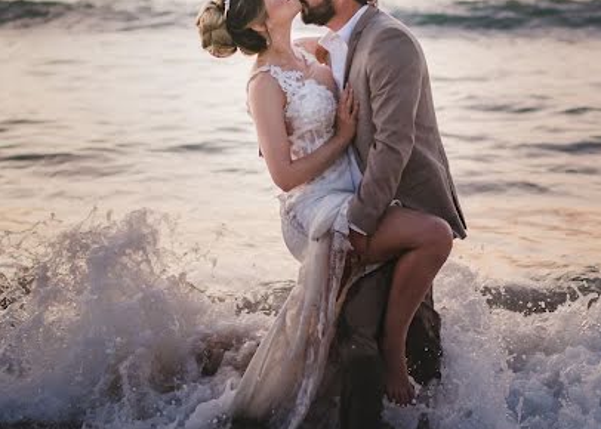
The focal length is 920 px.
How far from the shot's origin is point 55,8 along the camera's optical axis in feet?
91.5

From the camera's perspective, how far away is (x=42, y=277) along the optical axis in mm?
4949

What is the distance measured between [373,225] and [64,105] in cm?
1001

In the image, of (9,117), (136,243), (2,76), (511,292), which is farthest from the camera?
(2,76)

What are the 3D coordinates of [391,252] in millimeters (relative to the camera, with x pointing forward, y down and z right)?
(4110, 166, 407)

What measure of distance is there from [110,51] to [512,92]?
33.3 feet

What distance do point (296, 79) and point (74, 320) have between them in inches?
67.2

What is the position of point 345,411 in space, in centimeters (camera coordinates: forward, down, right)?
(409, 86, 20)

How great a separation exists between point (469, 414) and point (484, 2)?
86.3 feet

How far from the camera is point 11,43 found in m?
22.3

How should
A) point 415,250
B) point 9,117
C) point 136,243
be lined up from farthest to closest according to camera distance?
point 9,117
point 136,243
point 415,250

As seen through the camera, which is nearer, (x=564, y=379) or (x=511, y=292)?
(x=564, y=379)

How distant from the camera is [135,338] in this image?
15.6ft

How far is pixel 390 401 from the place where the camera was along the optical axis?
165 inches

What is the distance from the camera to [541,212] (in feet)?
26.7

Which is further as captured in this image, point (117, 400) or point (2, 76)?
point (2, 76)

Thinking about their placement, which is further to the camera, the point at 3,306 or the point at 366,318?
the point at 3,306

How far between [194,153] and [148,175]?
1057 millimetres

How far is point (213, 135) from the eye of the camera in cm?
1137

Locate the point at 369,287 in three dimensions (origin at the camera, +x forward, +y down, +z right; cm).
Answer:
(418, 33, 31)

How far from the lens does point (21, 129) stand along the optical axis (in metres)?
11.5

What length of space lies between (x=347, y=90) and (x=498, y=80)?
12.4 meters

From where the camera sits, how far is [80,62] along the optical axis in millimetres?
18552
